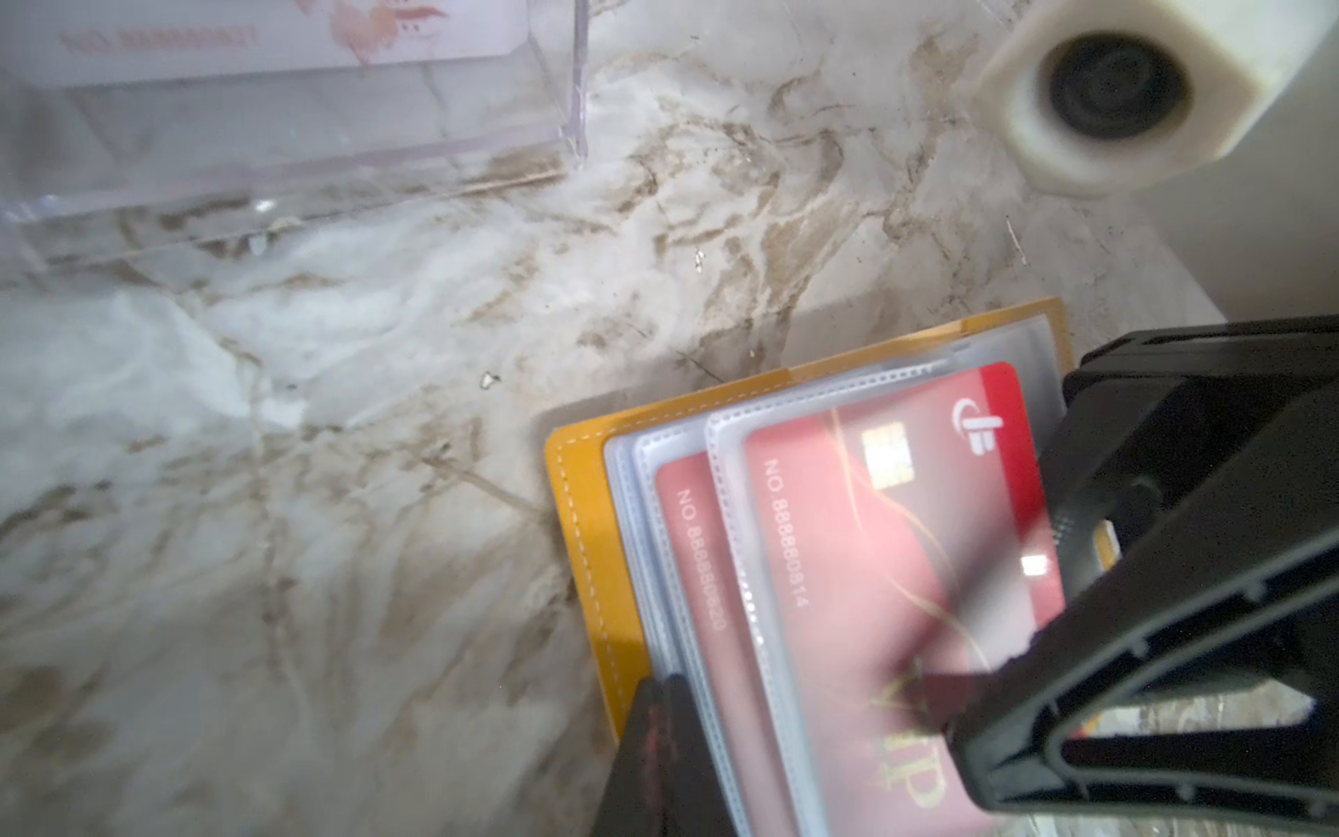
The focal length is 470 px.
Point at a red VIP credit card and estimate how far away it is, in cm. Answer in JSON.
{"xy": [899, 501], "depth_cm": 8.9}
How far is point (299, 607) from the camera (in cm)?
8.3
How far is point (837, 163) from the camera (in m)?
0.157
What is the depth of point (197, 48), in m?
0.084
